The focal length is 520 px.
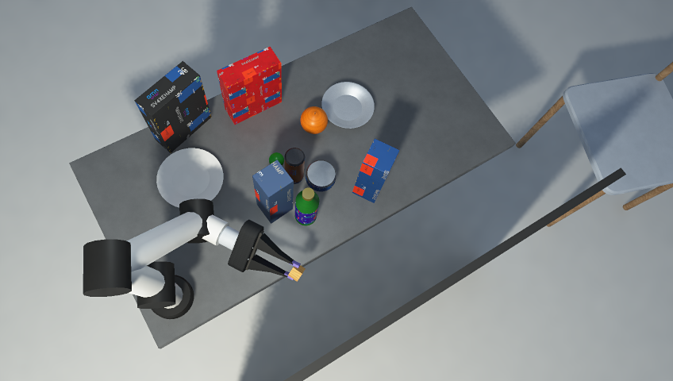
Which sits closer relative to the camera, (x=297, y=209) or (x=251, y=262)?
(x=251, y=262)

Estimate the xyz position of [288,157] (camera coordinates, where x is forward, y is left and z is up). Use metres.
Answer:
(1.338, 0.123, 0.085)

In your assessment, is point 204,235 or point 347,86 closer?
point 204,235

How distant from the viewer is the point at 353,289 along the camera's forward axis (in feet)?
6.823

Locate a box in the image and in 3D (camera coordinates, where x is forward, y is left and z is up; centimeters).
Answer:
(174, 106), at (130.7, 40.6, 21.0)

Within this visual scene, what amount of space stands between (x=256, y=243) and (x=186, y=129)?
41.8 cm

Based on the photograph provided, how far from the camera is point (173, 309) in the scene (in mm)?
1277

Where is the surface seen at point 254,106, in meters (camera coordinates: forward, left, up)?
(1.475, 0.233, 0.237)

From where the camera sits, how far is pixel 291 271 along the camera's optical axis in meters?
1.232

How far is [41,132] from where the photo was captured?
2.190m

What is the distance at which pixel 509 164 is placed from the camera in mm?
2337

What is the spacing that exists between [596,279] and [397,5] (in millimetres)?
1566

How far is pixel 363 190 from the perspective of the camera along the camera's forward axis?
1413 millimetres

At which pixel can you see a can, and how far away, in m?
[294, 163], 1.333 m

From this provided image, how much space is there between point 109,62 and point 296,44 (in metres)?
0.847

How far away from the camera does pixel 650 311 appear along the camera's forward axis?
85.00 inches

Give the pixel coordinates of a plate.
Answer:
(348, 105)

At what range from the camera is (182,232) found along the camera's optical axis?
1.144m

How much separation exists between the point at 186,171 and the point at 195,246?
0.214 meters

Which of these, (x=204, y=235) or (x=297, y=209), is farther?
(x=297, y=209)
